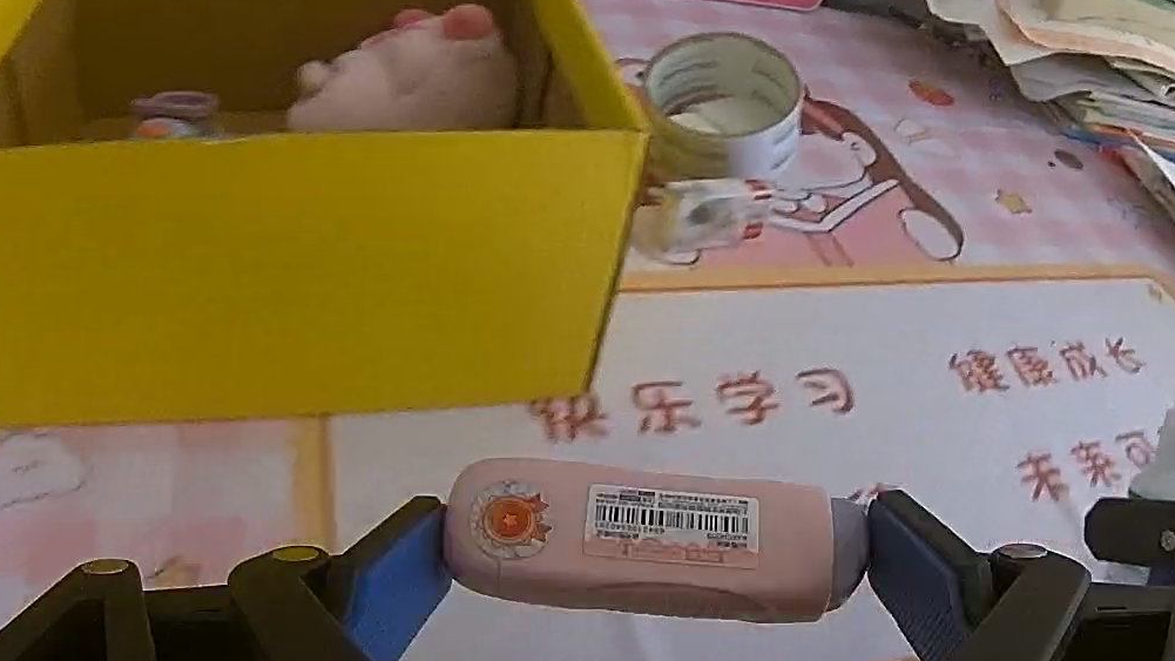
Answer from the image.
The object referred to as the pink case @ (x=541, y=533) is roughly 2.5 inches long.
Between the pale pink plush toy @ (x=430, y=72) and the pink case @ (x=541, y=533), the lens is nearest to the pink case.
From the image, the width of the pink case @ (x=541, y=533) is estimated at 0.8 inches.
